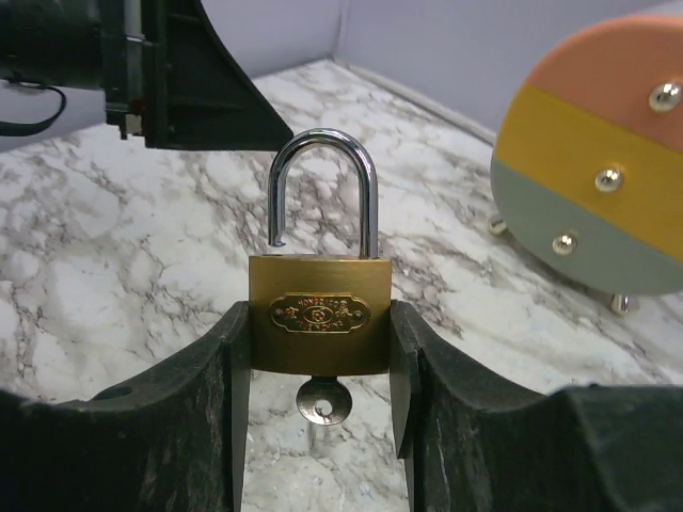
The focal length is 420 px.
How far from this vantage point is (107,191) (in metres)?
0.49

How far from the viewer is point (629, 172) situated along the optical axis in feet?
1.15

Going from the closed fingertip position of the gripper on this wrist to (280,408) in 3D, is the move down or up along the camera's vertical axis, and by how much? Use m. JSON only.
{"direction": "down", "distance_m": 0.101}

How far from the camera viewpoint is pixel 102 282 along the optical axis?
1.314 feet

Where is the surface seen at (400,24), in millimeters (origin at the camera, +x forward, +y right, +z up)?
(712, 98, 400)

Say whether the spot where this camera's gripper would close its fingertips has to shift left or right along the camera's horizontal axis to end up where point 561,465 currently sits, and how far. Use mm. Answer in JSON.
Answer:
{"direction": "right", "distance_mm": 28}

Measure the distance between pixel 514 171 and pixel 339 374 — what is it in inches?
14.28

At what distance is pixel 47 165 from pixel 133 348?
0.31 meters

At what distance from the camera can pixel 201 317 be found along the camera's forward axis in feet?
1.26

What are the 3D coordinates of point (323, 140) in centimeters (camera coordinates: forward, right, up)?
(13.8, -0.6, 3.9)

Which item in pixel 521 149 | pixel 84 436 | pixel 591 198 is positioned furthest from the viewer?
pixel 521 149

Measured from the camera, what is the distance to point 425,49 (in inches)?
27.57

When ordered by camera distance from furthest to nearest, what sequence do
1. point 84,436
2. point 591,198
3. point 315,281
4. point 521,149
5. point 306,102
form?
1. point 306,102
2. point 521,149
3. point 591,198
4. point 315,281
5. point 84,436

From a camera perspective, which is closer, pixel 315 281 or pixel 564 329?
pixel 315 281

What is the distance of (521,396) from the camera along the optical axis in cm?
6.7

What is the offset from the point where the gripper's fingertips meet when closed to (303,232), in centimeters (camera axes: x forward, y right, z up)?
(32.4, -3.8, 4.7)

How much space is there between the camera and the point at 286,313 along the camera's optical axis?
133 millimetres

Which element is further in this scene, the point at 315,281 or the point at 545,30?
the point at 545,30

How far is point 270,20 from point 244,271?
0.51 meters

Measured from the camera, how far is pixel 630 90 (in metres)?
0.32

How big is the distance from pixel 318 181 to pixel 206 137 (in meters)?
0.32

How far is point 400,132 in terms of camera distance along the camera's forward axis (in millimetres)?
647

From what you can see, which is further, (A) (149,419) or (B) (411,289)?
(B) (411,289)

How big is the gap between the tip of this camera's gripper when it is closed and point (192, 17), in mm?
160

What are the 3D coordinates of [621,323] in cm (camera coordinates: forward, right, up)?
(42.5, 28.5, -6.7)

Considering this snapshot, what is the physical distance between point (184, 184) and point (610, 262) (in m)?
0.47

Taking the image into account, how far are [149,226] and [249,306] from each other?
37.1 cm
